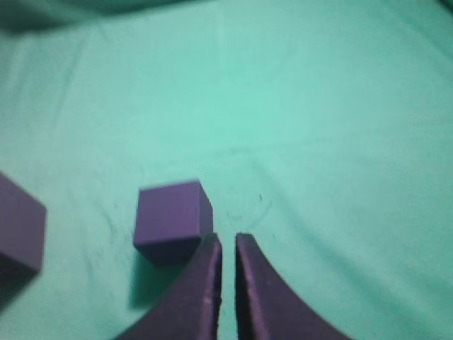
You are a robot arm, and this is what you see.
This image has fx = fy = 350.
Q: lateral offset of the purple cube block at x=165, y=221 from the end effector's fingertips. Report lengths in cm. Reply in plain English.
The left/right displacement of the purple cube block at x=165, y=221 relative to the tool tip is 4.7 cm to the left.

If the end effector travels 20 cm straight along where it's pointed, does it stop short of the purple cube block at x=165, y=221? (Y/N)
N

